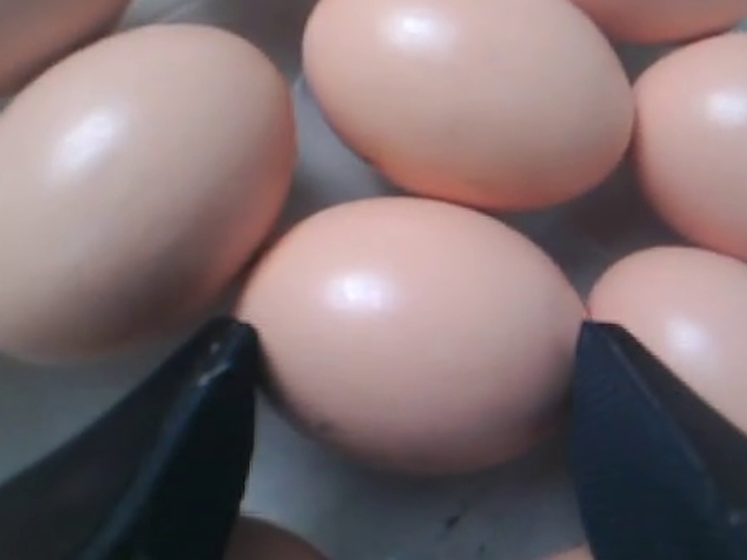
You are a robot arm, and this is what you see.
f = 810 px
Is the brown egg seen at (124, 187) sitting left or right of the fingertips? Left.
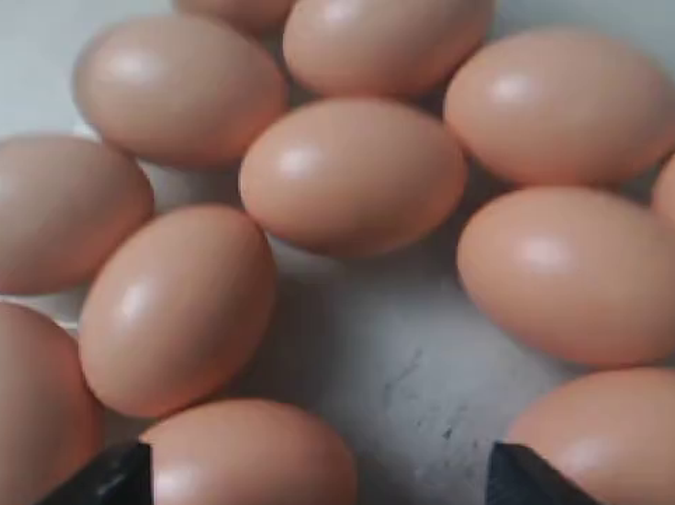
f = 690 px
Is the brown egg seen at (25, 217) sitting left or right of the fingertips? Left.
